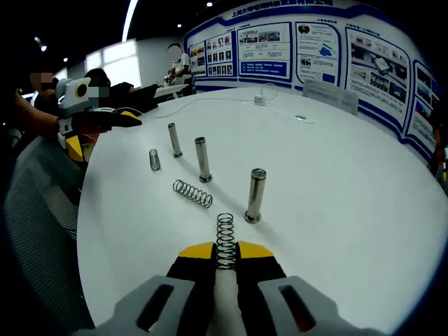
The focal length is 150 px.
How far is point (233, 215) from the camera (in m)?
0.15
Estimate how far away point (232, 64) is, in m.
2.45
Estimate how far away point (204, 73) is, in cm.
330.3
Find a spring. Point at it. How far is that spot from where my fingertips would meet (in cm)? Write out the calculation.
Where the fingertips would meet: at (231, 241), depth ≈ 12.5 cm
Spring: at (226, 250), depth ≈ 11.6 cm
Ahead = object depth - fingertip depth = 11.6 - 12.5 = -0.9 cm
Right of the fingertips ≈ -0.4 cm
Down from the fingertips ≈ 0.4 cm
Distance = sqrt(ahead^2 + right^2 + down^2) = sqrt((-0.9)^2 + (-0.4)^2 + 0.4^2) = 1.1 cm
